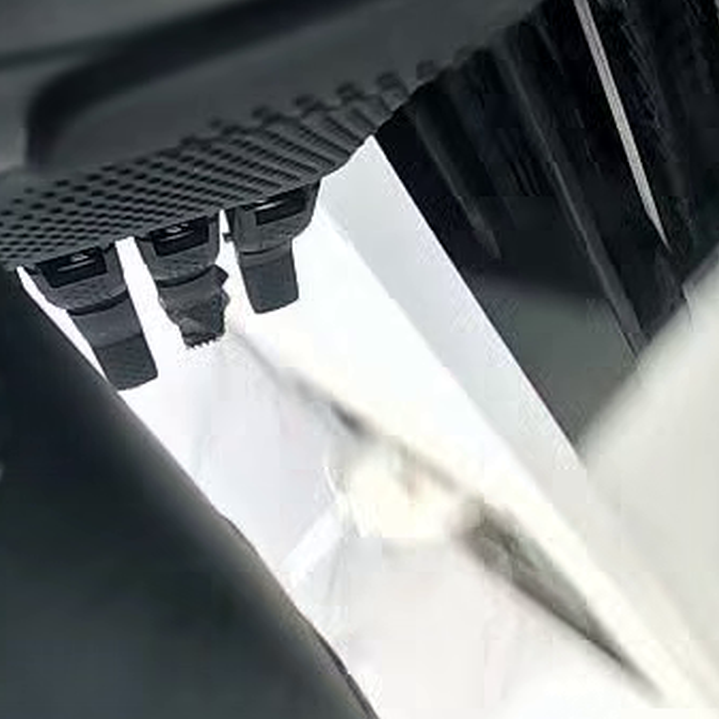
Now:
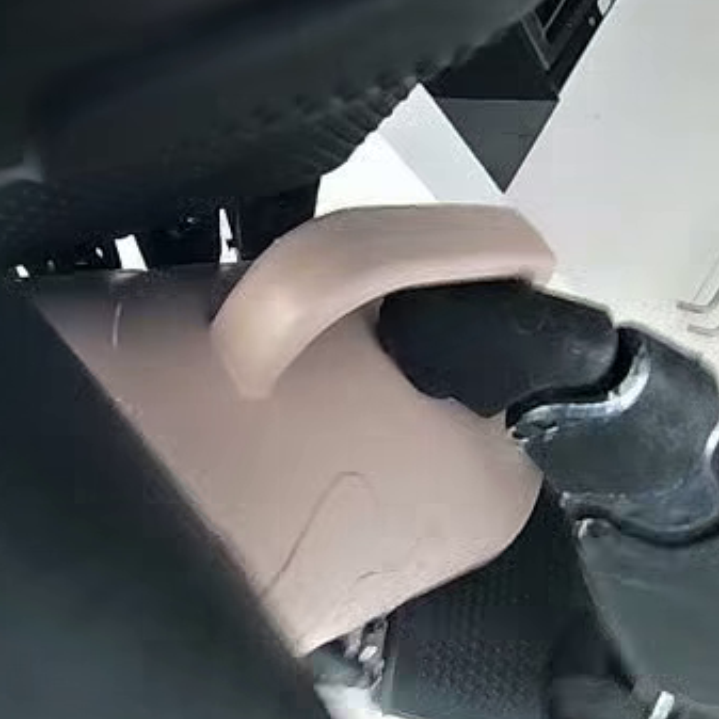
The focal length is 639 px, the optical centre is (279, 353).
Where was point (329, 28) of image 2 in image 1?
on the gripper
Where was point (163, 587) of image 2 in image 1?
on the gripper
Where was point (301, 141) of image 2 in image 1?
on the gripper
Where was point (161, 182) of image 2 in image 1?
on the gripper
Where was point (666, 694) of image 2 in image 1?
out of view
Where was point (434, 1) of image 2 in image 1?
on the gripper
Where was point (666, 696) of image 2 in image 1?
out of view
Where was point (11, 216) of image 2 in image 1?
on the gripper
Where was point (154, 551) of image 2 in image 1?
on the gripper
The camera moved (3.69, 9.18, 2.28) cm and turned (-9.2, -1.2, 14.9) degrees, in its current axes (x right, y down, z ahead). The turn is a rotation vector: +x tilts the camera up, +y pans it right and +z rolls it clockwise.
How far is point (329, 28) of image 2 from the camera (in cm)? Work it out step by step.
Match in image 1: it moves with the camera, so can't triangulate
Depth: about 6.1 cm
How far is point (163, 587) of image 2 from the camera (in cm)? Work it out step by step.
Match in image 1: it moves with the camera, so can't triangulate
Depth: about 6.1 cm
